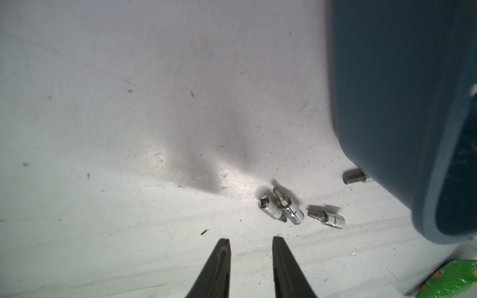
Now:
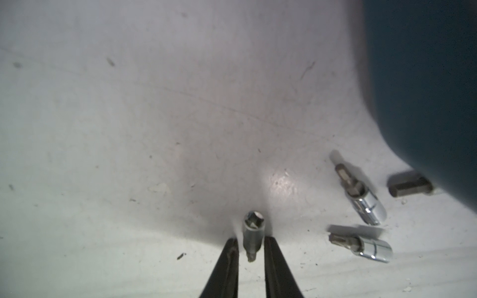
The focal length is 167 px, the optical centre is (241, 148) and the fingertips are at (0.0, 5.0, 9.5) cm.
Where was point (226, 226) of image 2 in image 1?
[241, 206]
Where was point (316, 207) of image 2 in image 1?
[300, 191]
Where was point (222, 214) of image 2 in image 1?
[240, 197]
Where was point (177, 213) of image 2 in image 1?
[209, 196]
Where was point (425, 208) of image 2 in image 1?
[363, 193]
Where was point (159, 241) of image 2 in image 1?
[190, 219]
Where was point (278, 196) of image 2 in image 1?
[278, 184]
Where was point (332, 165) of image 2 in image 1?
[312, 163]
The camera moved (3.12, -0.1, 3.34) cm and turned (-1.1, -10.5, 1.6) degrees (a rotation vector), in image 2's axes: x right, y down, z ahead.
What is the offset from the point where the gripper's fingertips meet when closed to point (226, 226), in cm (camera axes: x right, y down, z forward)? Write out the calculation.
Match in image 1: (241, 206)
Lens distortion: small
With the camera's turn undone = (241, 206) rotated by (1.1, 10.5, -1.6) degrees = (273, 203)
Parallax in x = 273 - 226 = 47 px
Pixels from centre = 273 - 241 = 32 px
Depth = (focal length * move right - pixels from centre * move ahead) / parallax = (167 * 3.12 - 32 * 3.34) / 47 = (521.04 - 106.88) / 47 = 414.16 / 47 = 8.8 cm
Right of the camera: about -0.8 cm
Down from the camera: about 3.9 cm
From the fingertips = (right, down, depth) - fingertips = (-0.8, 3.9, 8.8) - (0.0, 5.0, 9.5) = (-0.8, -1.1, -0.7) cm
Between the fingers? maybe
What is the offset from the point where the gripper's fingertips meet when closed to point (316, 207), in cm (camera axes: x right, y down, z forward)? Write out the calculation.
Match in image 1: (300, 191)
Lens distortion: small
With the camera's turn undone = (300, 191) rotated by (1.1, 10.5, -1.6) degrees = (338, 189)
Parallax in x = 338 - 316 = 22 px
Pixels from centre = 338 - 241 = 97 px
Depth = (focal length * move right - pixels from centre * move ahead) / parallax = (167 * 3.12 - 97 * 3.34) / 22 = (521.04 - 323.98) / 22 = 197.06 / 22 = 9.0 cm
Right of the camera: about 4.0 cm
Down from the camera: about 2.9 cm
From the fingertips = (right, down, depth) - fingertips = (4.0, 2.9, 9.0) - (0.0, 5.0, 9.5) = (4.0, -2.1, -0.5) cm
Between the fingers? no
